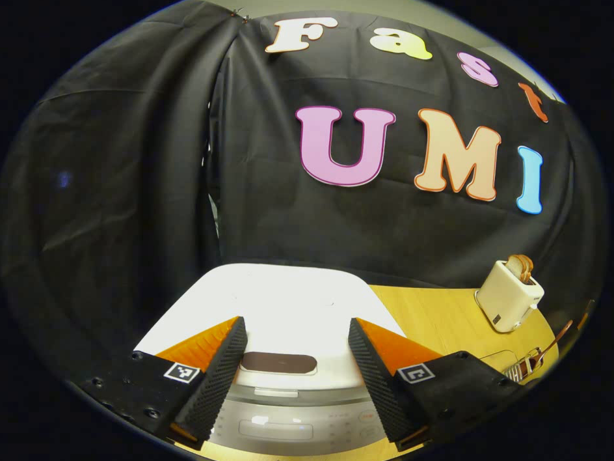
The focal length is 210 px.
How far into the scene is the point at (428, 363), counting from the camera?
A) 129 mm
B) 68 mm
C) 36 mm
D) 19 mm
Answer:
B) 68 mm
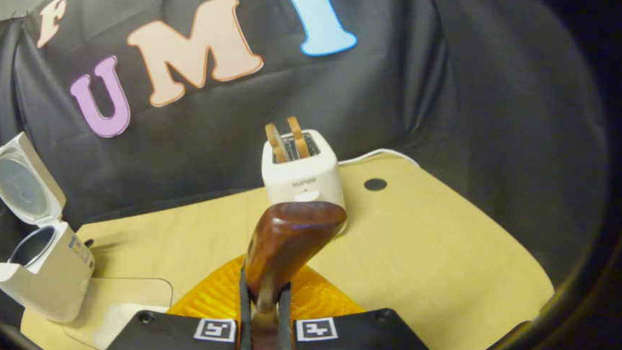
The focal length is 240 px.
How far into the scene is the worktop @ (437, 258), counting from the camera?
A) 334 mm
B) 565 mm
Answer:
A) 334 mm
